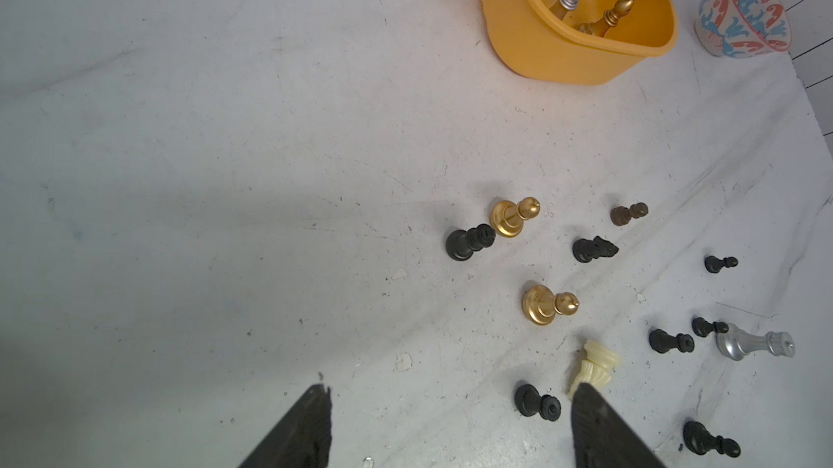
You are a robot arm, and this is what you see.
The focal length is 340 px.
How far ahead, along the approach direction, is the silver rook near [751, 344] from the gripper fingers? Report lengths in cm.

14.5 cm

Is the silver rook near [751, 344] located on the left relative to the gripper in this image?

no

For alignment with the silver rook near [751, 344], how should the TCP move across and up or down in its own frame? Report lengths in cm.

right by 26.1 cm and down by 14.0 cm

